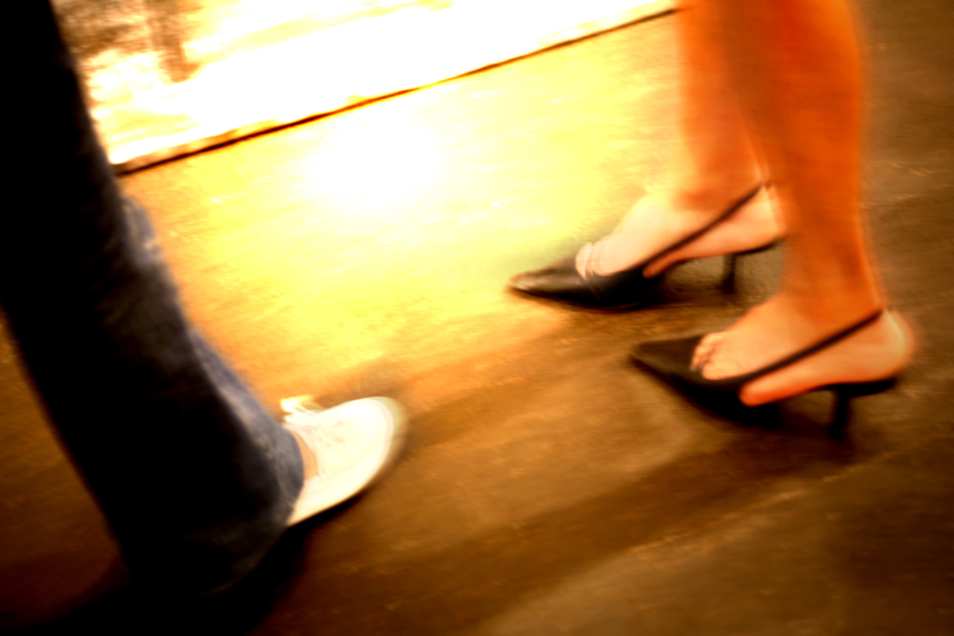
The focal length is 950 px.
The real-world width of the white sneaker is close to 11.3 cm.
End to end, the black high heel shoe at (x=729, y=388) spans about 25.2 cm.
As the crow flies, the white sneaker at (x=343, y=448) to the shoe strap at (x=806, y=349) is 42.5 cm.
